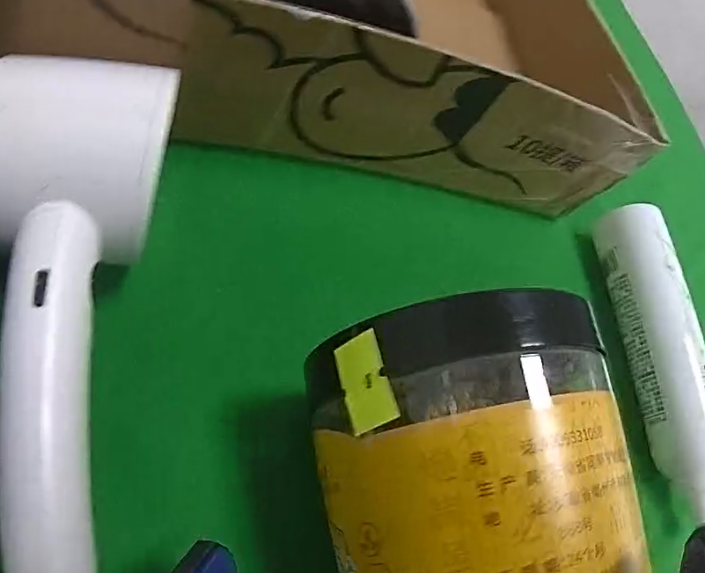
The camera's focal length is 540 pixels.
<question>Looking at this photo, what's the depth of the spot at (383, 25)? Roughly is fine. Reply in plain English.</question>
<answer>Roughly 0.16 m.</answer>
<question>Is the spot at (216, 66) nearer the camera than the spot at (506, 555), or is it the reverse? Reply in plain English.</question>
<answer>Closer: the spot at (506, 555)</answer>
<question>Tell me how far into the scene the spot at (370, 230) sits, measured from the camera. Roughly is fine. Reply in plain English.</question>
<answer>Roughly 0.20 m from the viewpoint.</answer>
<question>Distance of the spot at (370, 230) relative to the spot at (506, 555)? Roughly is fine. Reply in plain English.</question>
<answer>roughly 0.13 m</answer>
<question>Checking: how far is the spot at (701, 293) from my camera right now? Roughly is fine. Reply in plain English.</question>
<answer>The depth is 0.34 m.</answer>
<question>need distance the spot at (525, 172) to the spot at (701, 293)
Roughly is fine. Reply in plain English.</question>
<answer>Best guess: 0.22 m.</answer>
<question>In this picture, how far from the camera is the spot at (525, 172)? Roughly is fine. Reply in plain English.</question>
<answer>Around 0.22 m.</answer>
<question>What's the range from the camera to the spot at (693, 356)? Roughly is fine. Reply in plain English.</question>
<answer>Looks like 0.21 m.</answer>
